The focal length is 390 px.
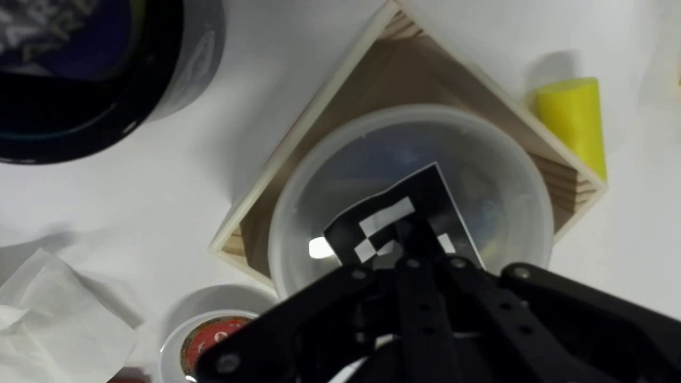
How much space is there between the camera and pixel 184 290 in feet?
0.814

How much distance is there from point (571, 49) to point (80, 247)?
307 millimetres

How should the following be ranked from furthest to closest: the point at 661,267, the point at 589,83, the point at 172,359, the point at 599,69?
the point at 661,267
the point at 172,359
the point at 599,69
the point at 589,83

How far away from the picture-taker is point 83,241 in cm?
23.1

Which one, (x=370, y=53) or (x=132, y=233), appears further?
(x=132, y=233)

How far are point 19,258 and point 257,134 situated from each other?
0.524 ft

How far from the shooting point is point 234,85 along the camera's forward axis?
0.694 feet

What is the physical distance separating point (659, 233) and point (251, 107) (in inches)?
11.07

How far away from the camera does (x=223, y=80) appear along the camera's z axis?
0.690 ft

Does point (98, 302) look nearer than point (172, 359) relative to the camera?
Yes

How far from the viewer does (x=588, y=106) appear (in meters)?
0.206

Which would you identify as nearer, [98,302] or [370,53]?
[370,53]

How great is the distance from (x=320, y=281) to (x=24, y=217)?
207 mm

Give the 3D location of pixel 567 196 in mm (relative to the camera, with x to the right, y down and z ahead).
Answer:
(125, 1, 218)

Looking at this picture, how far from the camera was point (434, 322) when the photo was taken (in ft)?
0.298

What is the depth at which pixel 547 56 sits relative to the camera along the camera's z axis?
22.0cm

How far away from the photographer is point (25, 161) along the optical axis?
123 millimetres

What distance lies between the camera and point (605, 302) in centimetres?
10.4

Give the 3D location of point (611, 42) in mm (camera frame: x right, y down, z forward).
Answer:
(151, -86, 220)

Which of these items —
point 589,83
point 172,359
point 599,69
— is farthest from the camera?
point 172,359

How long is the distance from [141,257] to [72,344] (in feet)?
0.203

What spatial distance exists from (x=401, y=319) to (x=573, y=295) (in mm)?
52

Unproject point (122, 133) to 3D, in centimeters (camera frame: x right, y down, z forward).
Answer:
(-7.2, -2.0, 12.7)
